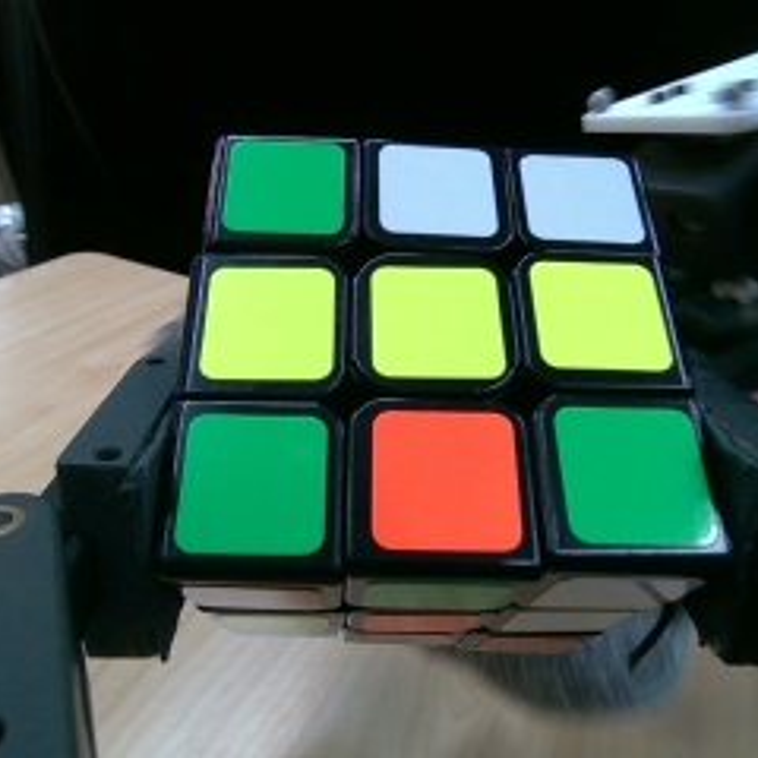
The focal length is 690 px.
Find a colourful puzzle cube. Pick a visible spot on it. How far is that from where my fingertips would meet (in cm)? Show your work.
Where the fingertips would meet: at (401, 391), depth ~ 11.2 cm
Colourful puzzle cube: at (437, 358), depth ~ 8.5 cm
Forward = object depth - fingertip depth = 8.5 - 11.2 = -2.7 cm
Right of the fingertips ~ 0.2 cm
Down from the fingertips ~ -0.5 cm
Straight-line distance = sqrt(forward**2 + right**2 + down**2) = sqrt((-2.7)**2 + 0.2**2 + (-0.5)**2) = 2.8 cm
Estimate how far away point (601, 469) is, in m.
0.079
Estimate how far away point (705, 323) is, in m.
0.180
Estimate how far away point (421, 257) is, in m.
0.092
